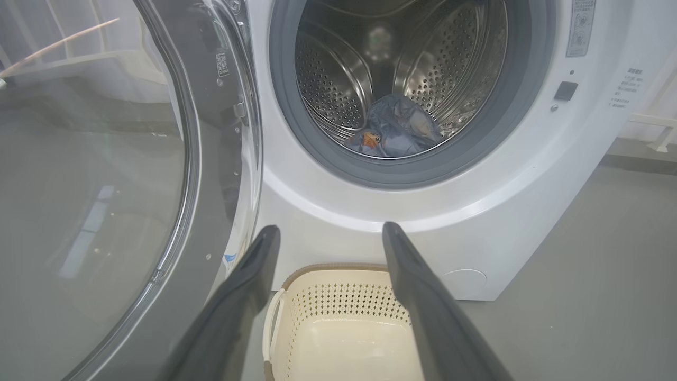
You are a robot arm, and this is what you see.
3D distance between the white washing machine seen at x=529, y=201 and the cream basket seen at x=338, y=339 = 40 cm
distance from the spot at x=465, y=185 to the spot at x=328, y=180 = 21 cm
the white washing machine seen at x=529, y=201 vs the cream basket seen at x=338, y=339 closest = the white washing machine
